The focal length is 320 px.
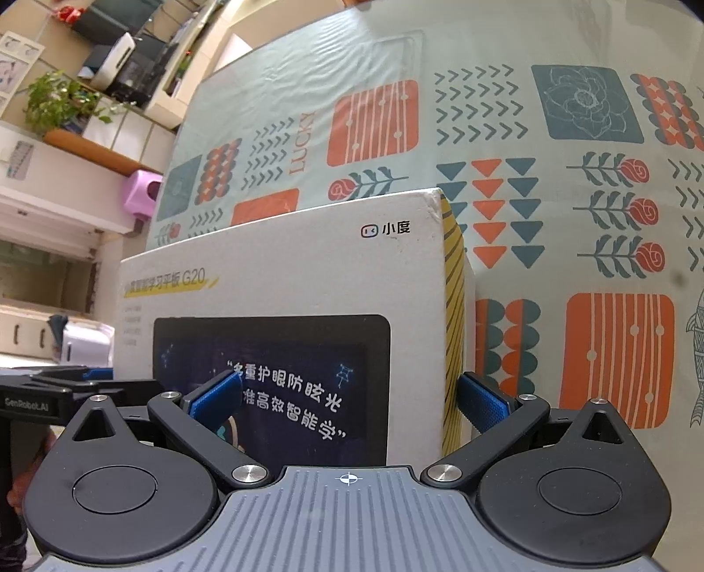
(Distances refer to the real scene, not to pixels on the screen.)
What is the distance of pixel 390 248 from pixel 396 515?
0.083 metres

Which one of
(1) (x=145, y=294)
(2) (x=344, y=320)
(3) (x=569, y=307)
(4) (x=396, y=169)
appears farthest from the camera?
(4) (x=396, y=169)

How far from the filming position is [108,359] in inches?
64.53

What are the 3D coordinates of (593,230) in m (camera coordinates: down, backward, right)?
(-0.054, -0.198, 0.189)

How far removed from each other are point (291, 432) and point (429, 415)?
54 millimetres

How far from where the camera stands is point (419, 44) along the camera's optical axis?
0.978ft

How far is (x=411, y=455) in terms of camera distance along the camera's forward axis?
0.099 m

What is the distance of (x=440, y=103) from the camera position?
27.4cm

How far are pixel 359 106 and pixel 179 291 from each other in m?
0.283

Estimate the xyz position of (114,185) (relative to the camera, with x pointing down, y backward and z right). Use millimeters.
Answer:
(-823, -1819, -1666)

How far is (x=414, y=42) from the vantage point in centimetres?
30.1

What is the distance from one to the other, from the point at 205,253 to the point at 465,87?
0.951ft

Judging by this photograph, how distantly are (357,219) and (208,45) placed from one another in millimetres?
3018

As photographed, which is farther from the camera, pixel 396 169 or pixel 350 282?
pixel 396 169

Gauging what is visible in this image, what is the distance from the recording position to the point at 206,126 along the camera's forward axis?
1.533 ft

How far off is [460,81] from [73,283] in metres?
4.169

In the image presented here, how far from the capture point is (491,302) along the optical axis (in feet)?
0.758

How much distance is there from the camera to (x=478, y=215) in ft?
0.802

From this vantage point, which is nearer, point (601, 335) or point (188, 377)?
point (188, 377)

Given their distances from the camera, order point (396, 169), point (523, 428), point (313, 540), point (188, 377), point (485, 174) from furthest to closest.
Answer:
point (396, 169), point (485, 174), point (188, 377), point (523, 428), point (313, 540)

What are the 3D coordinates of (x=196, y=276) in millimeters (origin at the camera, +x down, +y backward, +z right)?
(-12, -154, -76)

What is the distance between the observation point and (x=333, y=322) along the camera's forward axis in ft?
0.377

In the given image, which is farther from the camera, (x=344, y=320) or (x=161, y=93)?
(x=161, y=93)
